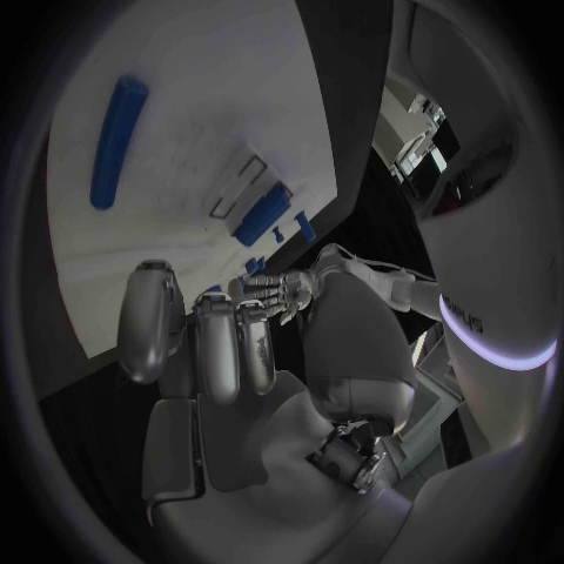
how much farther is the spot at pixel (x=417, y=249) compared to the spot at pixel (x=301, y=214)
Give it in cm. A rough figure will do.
80cm
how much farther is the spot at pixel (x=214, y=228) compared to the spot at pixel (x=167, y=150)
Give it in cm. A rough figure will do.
9cm
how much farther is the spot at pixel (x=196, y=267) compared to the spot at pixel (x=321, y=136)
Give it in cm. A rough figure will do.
4cm
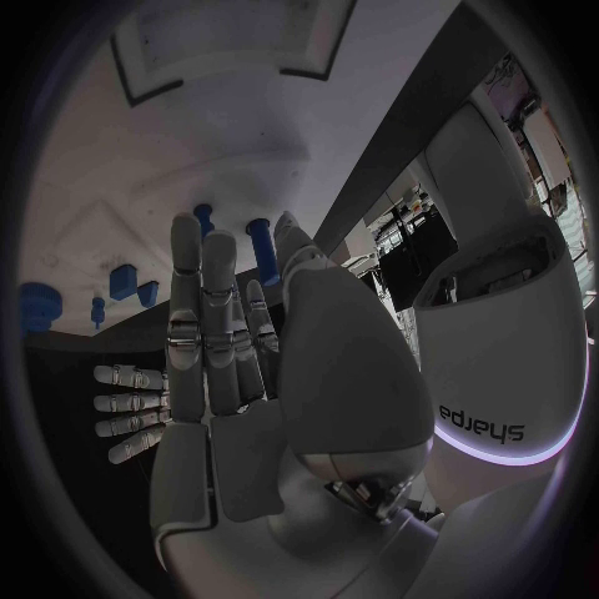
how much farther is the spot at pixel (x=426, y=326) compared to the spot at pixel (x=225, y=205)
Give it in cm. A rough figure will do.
6cm
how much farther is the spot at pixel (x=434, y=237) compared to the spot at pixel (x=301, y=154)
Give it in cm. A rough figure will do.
65cm
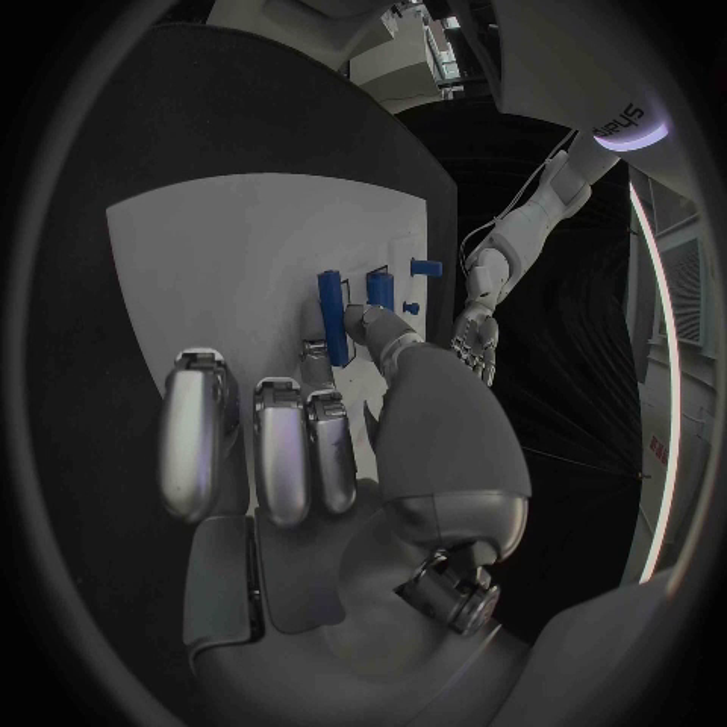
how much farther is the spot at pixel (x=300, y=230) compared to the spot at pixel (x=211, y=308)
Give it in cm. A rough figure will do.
4cm
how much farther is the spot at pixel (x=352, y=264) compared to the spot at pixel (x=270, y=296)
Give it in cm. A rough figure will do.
6cm
